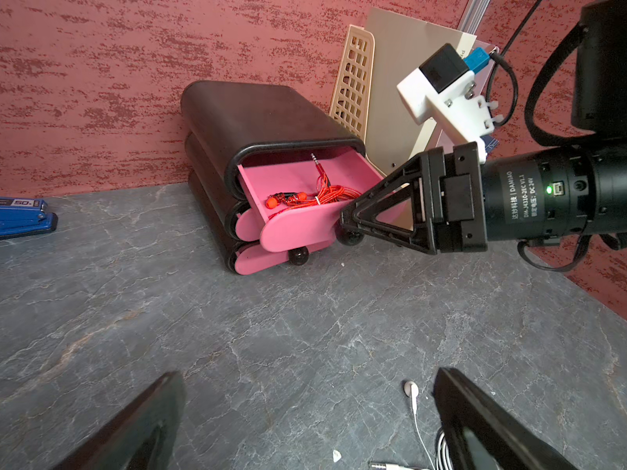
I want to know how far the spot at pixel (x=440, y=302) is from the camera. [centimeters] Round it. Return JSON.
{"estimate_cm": 43}
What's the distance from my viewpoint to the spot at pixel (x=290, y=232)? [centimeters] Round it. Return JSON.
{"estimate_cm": 25}
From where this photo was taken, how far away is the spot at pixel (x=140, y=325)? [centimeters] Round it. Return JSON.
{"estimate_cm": 30}
